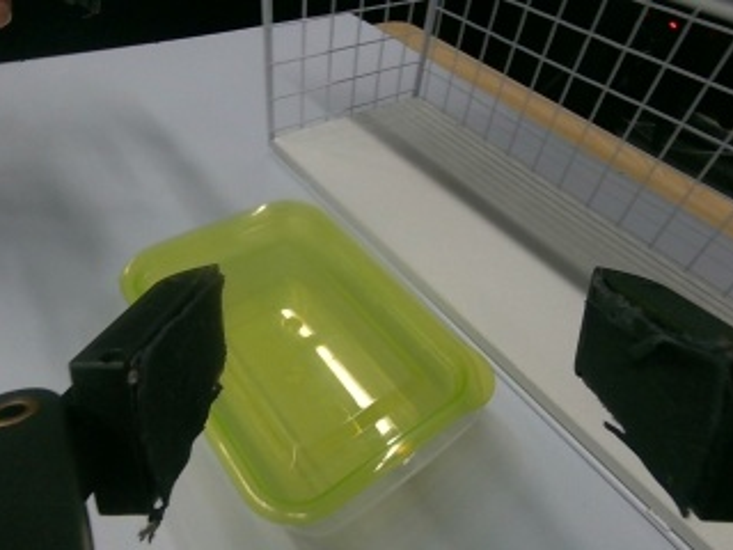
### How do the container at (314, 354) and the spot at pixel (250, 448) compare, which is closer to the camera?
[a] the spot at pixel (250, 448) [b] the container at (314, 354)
a

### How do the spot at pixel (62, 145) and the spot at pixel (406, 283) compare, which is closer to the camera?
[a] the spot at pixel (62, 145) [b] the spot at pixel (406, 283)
b

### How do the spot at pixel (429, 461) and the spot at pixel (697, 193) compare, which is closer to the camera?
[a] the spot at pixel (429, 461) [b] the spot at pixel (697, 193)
a

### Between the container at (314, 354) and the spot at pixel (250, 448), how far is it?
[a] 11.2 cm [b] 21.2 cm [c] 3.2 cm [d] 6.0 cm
d

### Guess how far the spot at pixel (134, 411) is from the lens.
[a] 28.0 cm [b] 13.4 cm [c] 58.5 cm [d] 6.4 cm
d

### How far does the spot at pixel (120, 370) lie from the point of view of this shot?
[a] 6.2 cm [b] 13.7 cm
a

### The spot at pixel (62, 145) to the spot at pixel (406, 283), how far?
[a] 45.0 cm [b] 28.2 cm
b

